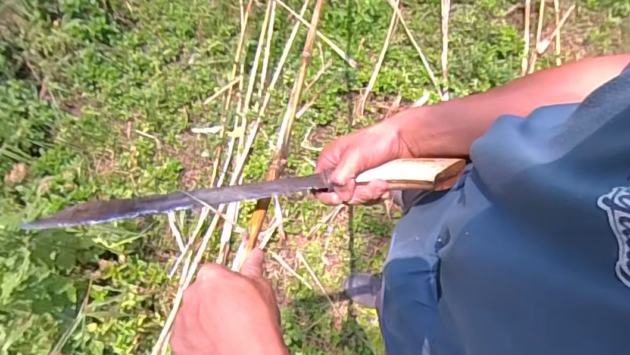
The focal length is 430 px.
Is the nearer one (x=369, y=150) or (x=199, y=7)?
(x=369, y=150)

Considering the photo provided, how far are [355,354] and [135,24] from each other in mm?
1820

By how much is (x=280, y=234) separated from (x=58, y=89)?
49.67 inches

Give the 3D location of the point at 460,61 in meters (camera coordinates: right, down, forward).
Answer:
(0.600, -0.477, 1.765)

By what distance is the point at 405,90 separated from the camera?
5.697ft

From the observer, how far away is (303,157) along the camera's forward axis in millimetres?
1529

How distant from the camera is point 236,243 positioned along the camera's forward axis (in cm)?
150.2

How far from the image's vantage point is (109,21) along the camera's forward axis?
2013mm

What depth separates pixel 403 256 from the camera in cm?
44.8

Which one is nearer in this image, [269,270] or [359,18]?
[269,270]

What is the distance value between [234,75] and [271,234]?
2.277ft

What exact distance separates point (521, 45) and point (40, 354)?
2.075 meters

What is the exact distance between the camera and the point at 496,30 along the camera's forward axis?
1817 millimetres

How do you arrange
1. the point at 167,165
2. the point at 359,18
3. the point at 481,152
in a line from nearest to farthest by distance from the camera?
the point at 481,152, the point at 167,165, the point at 359,18

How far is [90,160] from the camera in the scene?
1.698 meters

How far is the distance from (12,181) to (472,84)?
186.5 cm

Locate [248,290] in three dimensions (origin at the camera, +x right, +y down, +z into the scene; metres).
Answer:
(-0.056, 0.094, 0.358)

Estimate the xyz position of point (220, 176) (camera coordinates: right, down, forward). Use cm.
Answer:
(-34.4, -0.3, 154.9)

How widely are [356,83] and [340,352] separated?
103.6 cm

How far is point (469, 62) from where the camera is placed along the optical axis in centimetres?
172.0

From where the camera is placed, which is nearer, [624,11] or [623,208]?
[623,208]

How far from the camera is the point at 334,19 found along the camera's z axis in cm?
202.4

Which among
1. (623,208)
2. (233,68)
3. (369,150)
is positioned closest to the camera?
(623,208)
